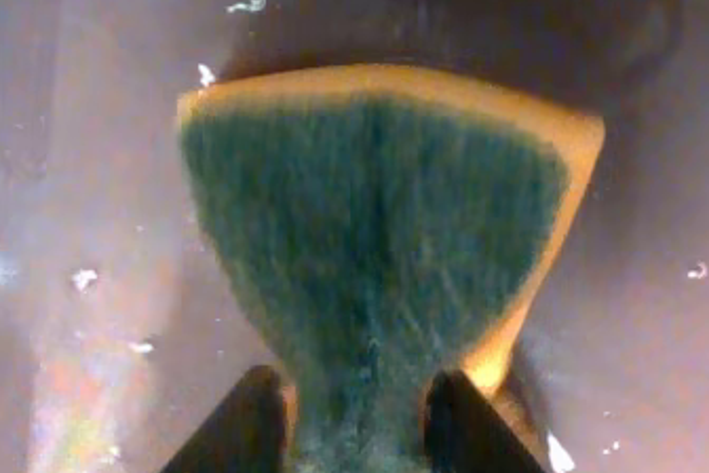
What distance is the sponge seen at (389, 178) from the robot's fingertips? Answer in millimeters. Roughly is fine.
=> Around 32 millimeters.
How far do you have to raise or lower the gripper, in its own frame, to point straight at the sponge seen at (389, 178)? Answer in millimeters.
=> 31 millimeters up.
